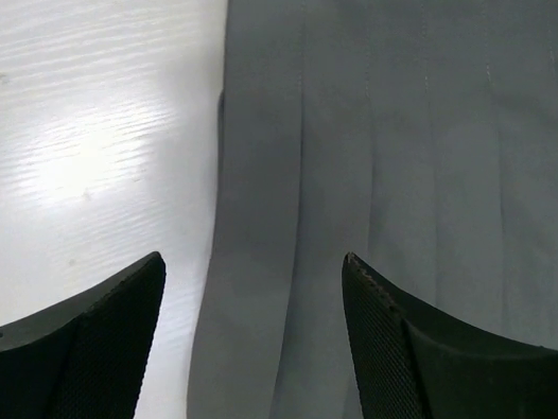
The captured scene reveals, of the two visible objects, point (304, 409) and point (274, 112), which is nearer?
point (274, 112)

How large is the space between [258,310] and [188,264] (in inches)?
2.22

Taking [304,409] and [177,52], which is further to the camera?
[304,409]

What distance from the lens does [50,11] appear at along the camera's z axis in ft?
0.749

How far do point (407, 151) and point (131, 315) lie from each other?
22.3cm

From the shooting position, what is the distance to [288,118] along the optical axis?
266mm

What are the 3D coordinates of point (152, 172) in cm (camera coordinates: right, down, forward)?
(-7.9, -2.3, 25.9)

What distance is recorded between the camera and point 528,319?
0.325 metres

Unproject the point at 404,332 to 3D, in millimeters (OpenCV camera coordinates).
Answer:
(24, 24, 80)

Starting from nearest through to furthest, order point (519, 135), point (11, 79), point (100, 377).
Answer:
point (100, 377) → point (11, 79) → point (519, 135)

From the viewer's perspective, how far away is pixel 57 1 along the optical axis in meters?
0.228

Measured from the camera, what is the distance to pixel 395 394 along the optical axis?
0.085m

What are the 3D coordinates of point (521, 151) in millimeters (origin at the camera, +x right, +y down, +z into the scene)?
(170, -41, 295)

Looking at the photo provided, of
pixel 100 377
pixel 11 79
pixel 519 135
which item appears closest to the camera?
pixel 100 377

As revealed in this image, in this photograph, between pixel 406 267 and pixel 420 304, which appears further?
pixel 406 267

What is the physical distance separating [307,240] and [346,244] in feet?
0.089

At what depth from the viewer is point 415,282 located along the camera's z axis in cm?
30.1

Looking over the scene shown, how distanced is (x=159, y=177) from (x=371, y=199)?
14.1cm

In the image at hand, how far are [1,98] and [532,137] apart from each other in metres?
0.343

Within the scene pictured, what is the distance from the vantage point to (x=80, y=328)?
0.081 m

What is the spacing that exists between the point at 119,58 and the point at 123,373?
0.196 metres

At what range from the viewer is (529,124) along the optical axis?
29.3 centimetres

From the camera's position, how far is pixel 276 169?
0.271 meters
